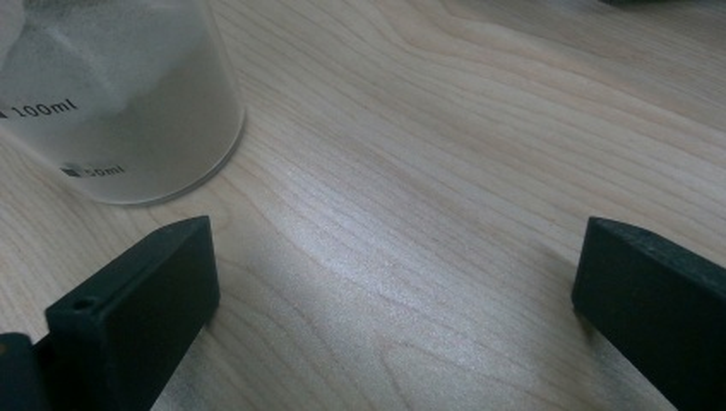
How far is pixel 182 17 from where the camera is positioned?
72 mm

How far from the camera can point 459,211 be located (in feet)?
0.313

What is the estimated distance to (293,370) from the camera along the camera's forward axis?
77 millimetres

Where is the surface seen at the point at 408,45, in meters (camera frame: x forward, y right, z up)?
(0.125, 0.016, 0.054)

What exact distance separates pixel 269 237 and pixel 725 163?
12.6 centimetres

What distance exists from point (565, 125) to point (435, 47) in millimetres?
49

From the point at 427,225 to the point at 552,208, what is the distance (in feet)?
0.109

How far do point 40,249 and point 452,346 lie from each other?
0.100m

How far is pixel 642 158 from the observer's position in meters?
0.104

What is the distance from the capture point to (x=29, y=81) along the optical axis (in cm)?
6.1

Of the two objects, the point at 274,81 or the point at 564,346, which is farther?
the point at 274,81

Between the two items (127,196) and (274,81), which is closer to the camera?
(127,196)

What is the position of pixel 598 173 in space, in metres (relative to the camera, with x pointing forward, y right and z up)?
(0.101, 0.065, 0.009)

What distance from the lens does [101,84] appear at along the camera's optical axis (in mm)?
67

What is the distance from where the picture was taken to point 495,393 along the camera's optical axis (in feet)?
0.249

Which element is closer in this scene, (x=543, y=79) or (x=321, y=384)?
(x=321, y=384)

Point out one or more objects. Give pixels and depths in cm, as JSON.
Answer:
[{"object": "frosted jar", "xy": [120, 93], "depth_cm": 7.0}]

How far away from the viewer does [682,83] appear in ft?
0.387
